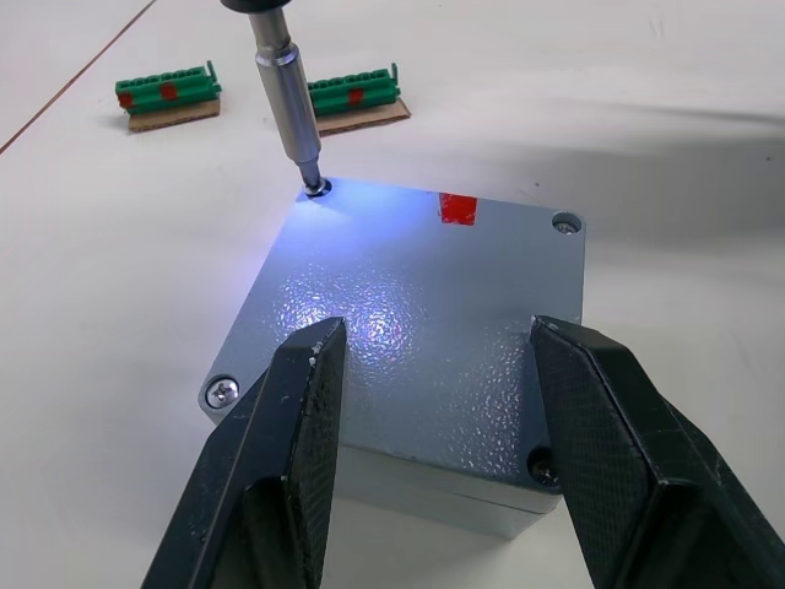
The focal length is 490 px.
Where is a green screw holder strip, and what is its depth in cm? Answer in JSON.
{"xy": [369, 88], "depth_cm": 23.1}
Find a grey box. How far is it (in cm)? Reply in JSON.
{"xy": [437, 297], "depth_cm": 11.0}
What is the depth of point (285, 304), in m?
0.111
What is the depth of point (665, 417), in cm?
6.4
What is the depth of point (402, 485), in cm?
10.2
